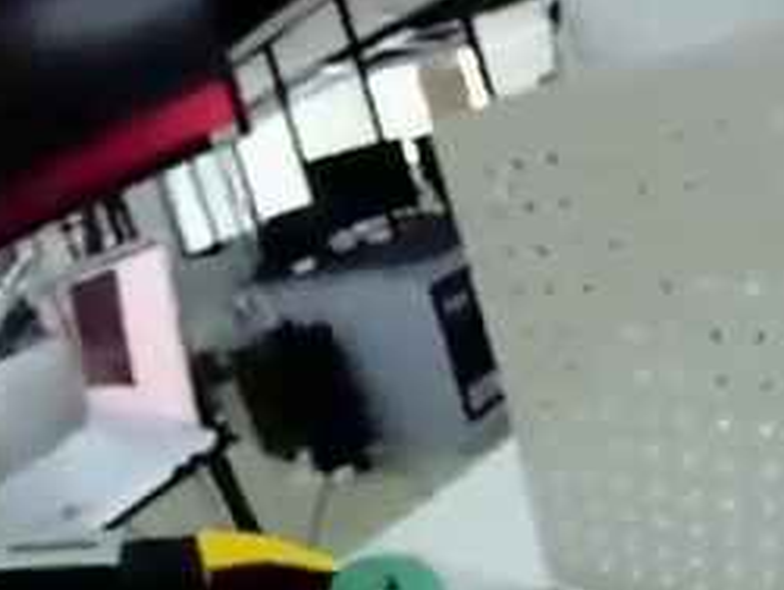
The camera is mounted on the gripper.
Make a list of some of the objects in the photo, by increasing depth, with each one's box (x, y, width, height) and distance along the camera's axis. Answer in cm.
black television: [257, 204, 79, 72], 299.7 cm
black television: [304, 141, 113, 88], 306.5 cm

